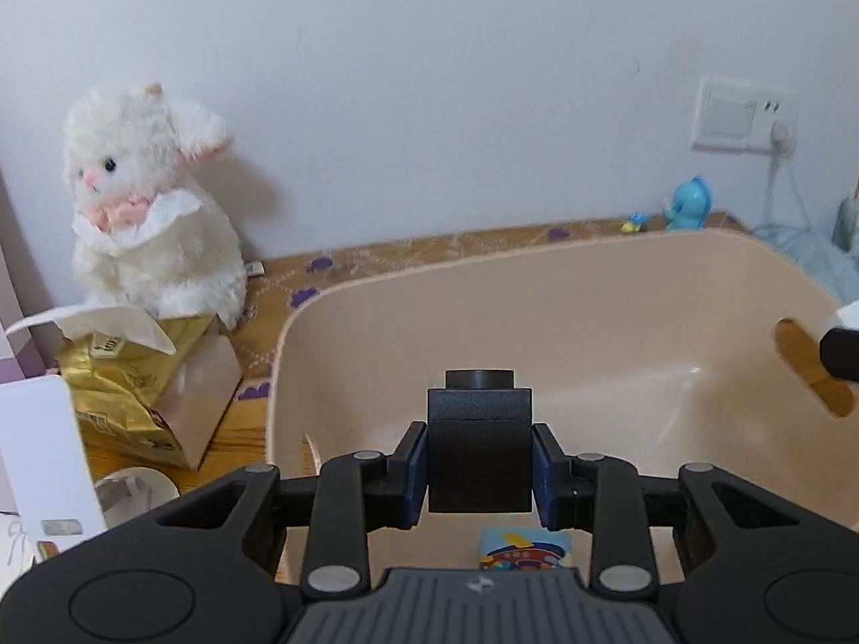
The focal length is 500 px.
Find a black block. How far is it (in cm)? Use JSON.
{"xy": [478, 447], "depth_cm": 13.9}
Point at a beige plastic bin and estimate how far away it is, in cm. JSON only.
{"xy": [613, 294], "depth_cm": 31.1}
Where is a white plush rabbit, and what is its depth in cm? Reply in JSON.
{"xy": [148, 201], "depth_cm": 31.4}
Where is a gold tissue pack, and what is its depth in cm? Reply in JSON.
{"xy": [128, 380], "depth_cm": 25.6}
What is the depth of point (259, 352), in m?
0.380
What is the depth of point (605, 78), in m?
0.465
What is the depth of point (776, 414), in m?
0.293
